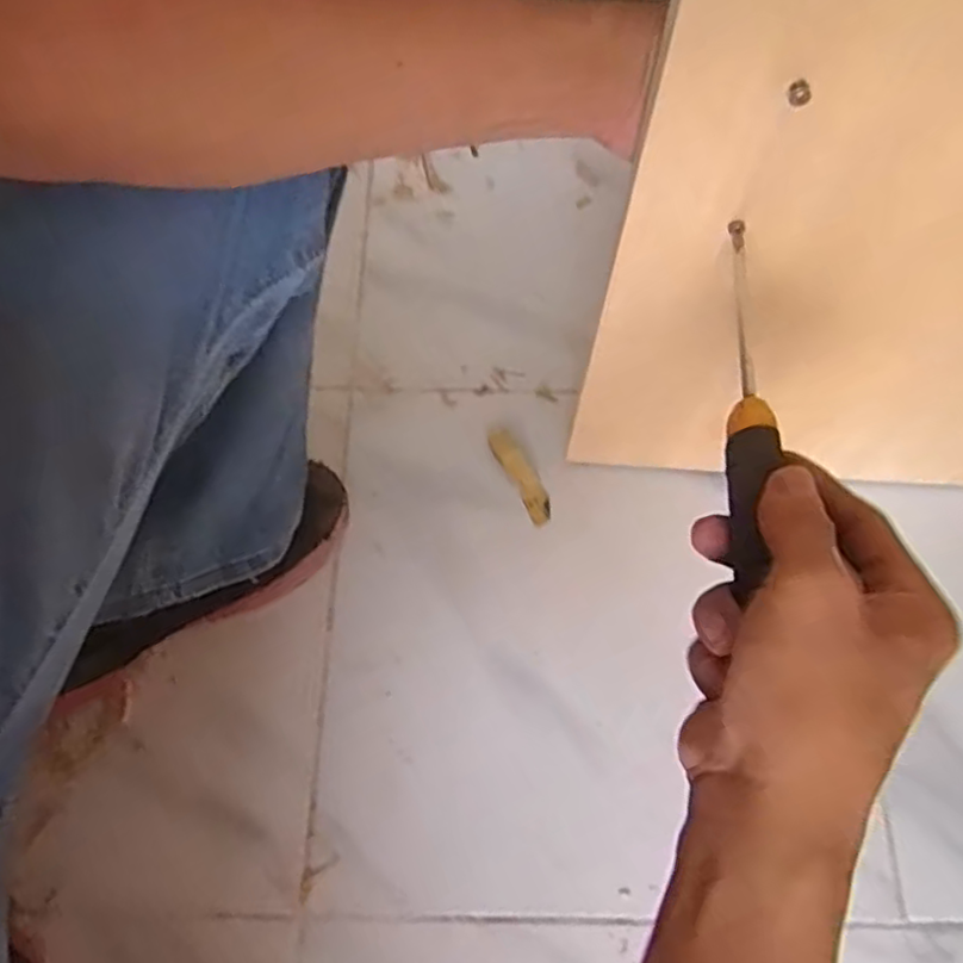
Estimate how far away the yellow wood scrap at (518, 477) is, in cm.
63.7
